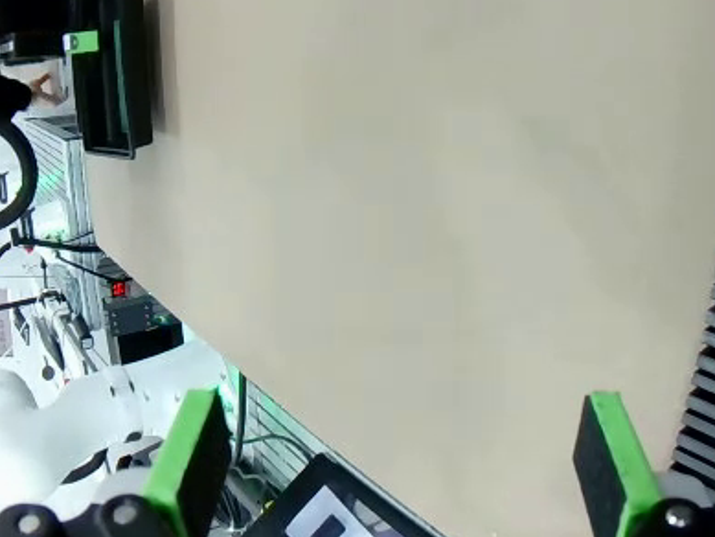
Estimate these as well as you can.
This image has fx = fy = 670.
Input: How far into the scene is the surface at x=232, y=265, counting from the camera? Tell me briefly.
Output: Maybe 21.7 inches.
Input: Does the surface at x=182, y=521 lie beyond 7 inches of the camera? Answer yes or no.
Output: No
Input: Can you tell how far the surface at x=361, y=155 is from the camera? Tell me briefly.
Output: Roughly 14.6 inches.
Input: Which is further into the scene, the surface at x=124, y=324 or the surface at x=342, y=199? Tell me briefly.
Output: The surface at x=124, y=324, I'd say.
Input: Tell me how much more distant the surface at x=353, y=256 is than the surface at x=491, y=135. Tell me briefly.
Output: 4.4 inches behind.
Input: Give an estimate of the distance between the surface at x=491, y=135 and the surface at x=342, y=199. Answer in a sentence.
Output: It's about 5.1 inches.
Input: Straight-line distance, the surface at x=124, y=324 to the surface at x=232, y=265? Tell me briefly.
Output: Just about 63.4 inches.
